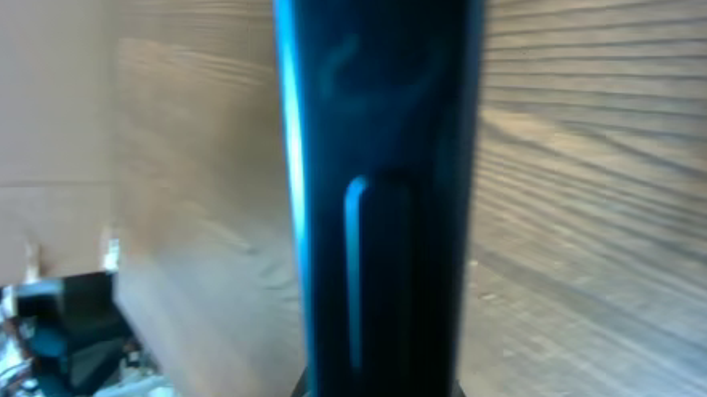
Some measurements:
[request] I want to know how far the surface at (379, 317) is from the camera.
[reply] 5.7 centimetres
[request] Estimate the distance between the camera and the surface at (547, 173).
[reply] 23.5 centimetres
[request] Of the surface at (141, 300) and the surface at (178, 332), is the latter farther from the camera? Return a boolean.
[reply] False
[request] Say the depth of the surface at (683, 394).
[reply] 19.8 centimetres
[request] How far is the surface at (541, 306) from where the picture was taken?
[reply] 24.6 centimetres
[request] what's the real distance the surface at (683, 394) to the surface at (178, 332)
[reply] 57.8 centimetres
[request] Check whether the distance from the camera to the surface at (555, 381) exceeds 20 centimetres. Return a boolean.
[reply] True
